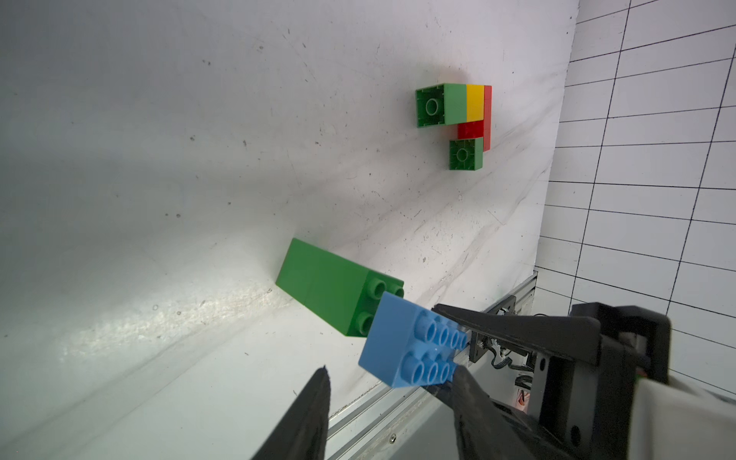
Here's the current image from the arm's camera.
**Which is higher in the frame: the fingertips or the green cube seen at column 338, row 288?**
The green cube seen at column 338, row 288 is higher in the frame.

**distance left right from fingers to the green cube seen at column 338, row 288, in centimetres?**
From here, 2.2 centimetres left.

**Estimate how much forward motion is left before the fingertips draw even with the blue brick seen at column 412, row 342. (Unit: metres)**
Roughly 0.016 metres ahead of the tips.

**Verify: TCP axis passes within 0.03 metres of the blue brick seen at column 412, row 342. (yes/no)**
Yes

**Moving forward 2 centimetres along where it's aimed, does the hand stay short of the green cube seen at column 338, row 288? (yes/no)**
Yes

